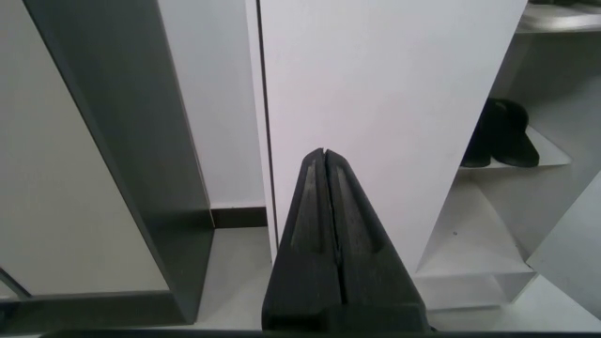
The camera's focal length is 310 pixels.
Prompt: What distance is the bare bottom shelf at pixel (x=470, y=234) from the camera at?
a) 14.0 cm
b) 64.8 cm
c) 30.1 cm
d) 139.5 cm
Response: b

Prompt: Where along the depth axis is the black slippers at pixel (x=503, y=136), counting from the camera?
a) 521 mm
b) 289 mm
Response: a

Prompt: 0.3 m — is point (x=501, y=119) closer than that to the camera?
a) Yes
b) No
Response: b

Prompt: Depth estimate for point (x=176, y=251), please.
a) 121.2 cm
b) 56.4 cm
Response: b

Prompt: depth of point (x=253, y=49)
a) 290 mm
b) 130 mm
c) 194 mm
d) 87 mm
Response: a

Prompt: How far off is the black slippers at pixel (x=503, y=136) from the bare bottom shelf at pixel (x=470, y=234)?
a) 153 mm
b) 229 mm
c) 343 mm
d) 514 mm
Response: b

